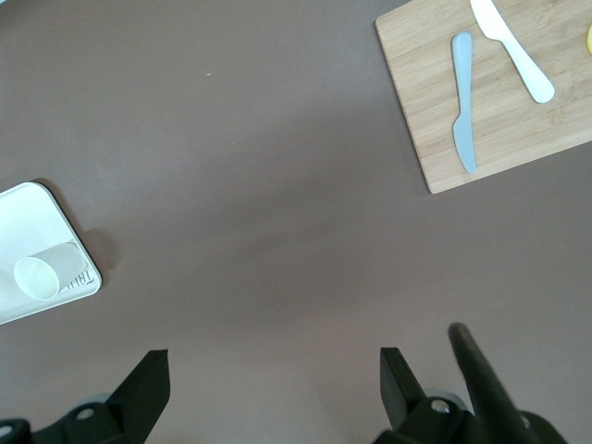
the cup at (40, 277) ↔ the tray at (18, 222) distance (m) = 0.134
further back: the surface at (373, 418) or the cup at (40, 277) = surface at (373, 418)
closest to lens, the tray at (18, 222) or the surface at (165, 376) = surface at (165, 376)
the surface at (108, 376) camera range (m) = 0.729
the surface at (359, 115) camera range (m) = 0.486
